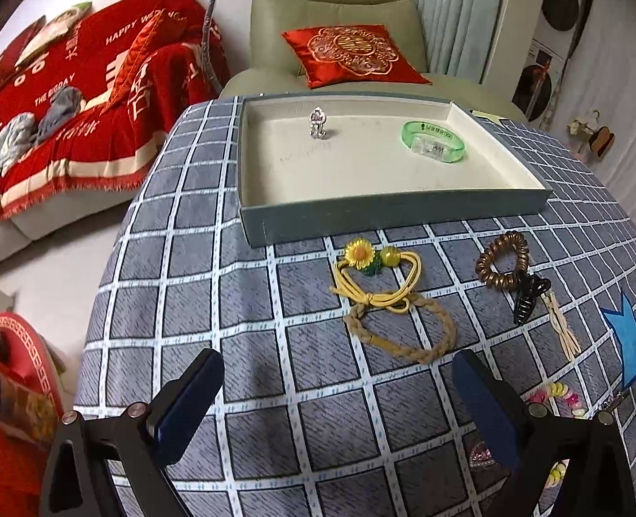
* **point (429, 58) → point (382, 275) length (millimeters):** 1391
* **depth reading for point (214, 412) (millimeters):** 120
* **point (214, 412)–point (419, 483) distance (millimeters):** 110
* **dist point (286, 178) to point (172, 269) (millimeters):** 118
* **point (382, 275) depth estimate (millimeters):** 173
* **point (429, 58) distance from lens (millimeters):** 1015
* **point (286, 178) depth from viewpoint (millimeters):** 229
